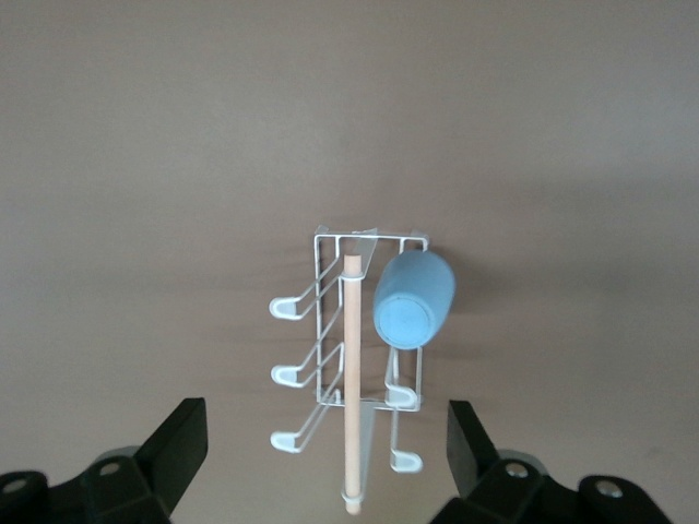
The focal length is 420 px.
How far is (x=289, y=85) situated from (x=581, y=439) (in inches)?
22.27

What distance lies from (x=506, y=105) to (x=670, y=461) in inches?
19.18

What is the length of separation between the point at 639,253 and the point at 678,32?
22.6 cm

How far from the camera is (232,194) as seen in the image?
52.0cm

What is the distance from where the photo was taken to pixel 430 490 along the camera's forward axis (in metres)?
0.590

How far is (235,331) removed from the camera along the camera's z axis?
0.565 meters

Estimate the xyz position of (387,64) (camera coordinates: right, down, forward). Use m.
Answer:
(0.037, -0.221, 0.462)

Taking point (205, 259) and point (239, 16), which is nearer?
point (239, 16)

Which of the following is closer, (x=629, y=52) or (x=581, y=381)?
(x=629, y=52)

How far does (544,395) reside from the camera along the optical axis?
53.1 centimetres

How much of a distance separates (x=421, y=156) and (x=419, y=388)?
291mm

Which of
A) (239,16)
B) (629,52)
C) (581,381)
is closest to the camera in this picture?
(629,52)

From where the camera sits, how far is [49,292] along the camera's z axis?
1.926 feet

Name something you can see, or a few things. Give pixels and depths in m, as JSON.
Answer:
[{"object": "holder", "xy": [352, 360], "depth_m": 0.357}, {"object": "cup", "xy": [413, 301], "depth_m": 0.352}]

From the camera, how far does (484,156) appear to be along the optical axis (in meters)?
0.472

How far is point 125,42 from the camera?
492 millimetres

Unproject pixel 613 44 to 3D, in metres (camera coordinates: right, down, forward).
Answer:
(0.266, -0.228, 0.429)

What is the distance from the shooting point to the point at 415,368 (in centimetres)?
54.4
